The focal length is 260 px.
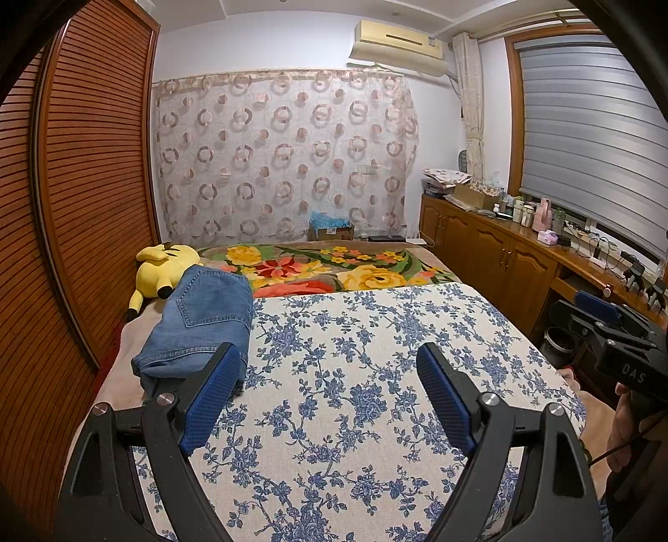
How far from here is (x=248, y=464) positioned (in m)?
0.220

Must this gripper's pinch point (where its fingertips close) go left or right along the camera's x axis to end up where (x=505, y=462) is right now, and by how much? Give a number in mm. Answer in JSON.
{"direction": "right", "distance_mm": 48}

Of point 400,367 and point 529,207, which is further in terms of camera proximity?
point 529,207

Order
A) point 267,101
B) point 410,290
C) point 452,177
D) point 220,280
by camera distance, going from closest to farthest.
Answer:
point 220,280
point 410,290
point 267,101
point 452,177

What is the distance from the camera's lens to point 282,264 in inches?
48.78

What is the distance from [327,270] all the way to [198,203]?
4.423ft

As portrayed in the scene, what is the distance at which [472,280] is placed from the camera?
1.637 meters

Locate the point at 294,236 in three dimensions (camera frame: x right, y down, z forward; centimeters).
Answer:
(-26.3, -37.3, 211.4)

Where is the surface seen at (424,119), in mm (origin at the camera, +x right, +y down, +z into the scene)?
(845, -1398, 1804)

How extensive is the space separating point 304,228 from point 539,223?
1788mm

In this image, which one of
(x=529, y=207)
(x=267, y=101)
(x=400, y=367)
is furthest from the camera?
(x=267, y=101)

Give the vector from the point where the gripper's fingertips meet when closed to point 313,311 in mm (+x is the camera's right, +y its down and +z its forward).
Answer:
(-24, 22, 347)

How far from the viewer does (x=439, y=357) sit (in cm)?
9.4

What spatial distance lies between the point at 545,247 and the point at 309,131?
1.788 meters

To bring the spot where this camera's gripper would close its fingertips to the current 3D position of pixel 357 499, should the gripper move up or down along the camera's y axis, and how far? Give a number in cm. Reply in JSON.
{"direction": "down", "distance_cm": 18.5}

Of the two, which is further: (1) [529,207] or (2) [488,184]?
(2) [488,184]

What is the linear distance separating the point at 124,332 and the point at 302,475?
31.67 inches

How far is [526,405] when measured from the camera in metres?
0.261

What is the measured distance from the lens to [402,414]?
286 mm

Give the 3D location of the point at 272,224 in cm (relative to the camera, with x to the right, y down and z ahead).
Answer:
(-43.7, -46.0, 203.5)

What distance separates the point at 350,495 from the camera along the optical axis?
0.194 meters

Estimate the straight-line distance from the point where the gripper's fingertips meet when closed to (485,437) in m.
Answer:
0.090

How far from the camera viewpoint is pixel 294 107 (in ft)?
5.402

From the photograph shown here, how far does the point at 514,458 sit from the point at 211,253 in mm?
1438

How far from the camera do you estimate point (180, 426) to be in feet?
0.203

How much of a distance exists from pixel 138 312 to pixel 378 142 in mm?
1998
